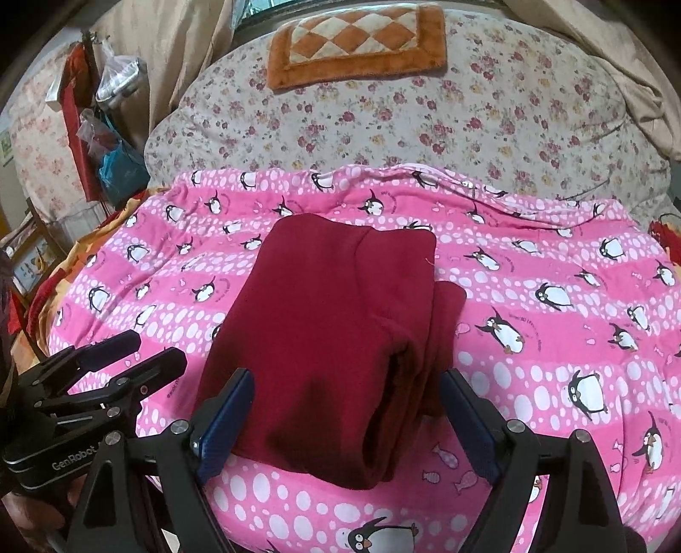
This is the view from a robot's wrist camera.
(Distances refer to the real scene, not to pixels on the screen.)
Please give distance of pixel x=263, y=469 from pixel x=209, y=106. A rough figure will do.
It's about 81 cm.
Please give distance of pixel x=321, y=411 from pixel x=366, y=144. A rough figure will do.
It's about 49 cm.
Please give distance of pixel x=333, y=498 from pixel x=316, y=387. A rough figure will do.
It's about 9 cm.
How far away does pixel x=366, y=144 sit from the point where this was shot? A rough figure will do.
About 45 cm from the camera.
Which is at less depth: pixel x=209, y=106 or pixel x=263, y=469?
Pixel x=263, y=469, it seems.
